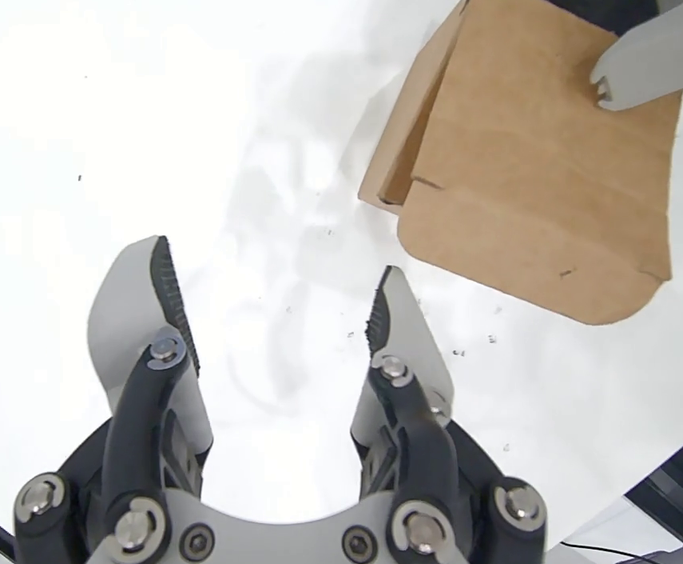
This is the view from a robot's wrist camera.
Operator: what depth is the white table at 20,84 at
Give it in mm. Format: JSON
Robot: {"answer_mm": 192}
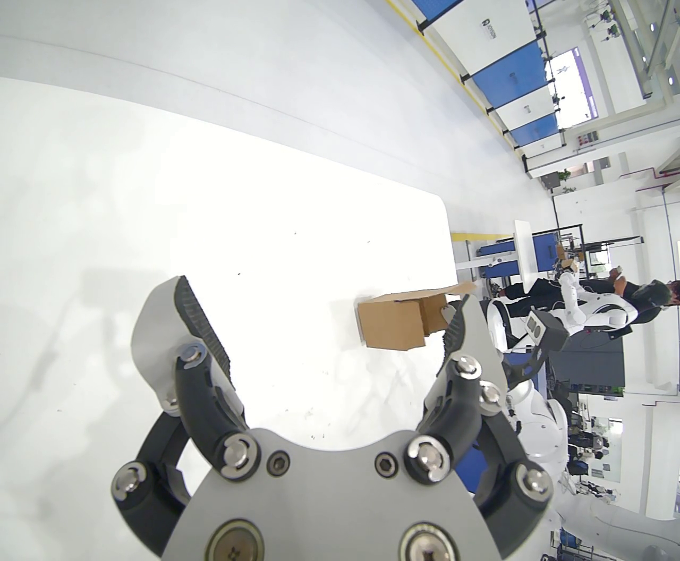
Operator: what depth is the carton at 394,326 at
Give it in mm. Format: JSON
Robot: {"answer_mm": 400}
